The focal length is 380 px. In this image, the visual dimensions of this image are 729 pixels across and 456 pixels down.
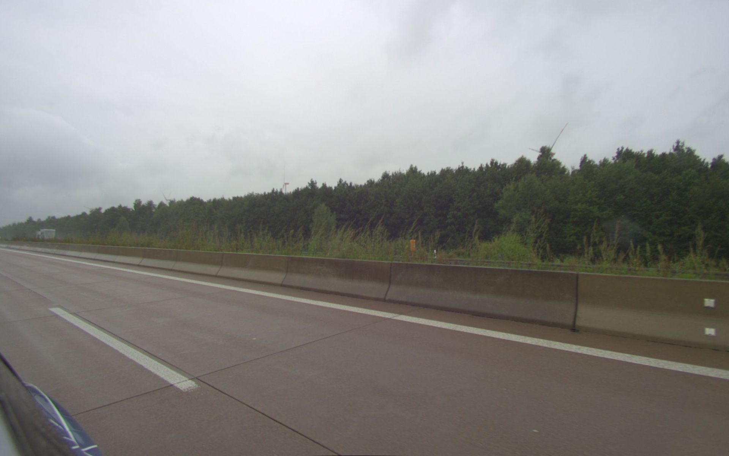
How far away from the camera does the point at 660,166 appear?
1940 inches

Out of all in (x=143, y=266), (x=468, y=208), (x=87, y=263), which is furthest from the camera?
(x=468, y=208)

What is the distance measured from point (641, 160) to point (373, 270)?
5784cm

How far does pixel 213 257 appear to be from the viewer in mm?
12967

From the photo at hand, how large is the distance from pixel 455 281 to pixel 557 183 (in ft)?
172

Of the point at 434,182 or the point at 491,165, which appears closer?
the point at 434,182

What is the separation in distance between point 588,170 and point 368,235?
171ft

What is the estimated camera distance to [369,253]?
29.4ft

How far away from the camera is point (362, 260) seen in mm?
9182

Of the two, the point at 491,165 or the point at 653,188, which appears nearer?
the point at 653,188

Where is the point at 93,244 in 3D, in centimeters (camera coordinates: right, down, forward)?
(-1737, 114, 2484)

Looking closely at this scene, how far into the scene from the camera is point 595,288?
18.3 feet

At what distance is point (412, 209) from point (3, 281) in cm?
5388

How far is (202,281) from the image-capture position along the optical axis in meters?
11.8

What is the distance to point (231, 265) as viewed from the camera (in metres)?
12.1

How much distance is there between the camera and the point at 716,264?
19.3 feet

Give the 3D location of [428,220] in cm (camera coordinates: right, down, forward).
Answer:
(1099, -88, 5982)

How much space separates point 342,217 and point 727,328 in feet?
228

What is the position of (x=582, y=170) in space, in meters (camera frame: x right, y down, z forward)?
(30.22, -7.42, 51.15)

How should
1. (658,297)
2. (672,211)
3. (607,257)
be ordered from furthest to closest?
(672,211), (607,257), (658,297)

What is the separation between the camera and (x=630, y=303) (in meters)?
5.25

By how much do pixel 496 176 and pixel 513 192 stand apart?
40.0 feet

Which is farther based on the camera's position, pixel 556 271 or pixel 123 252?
pixel 123 252
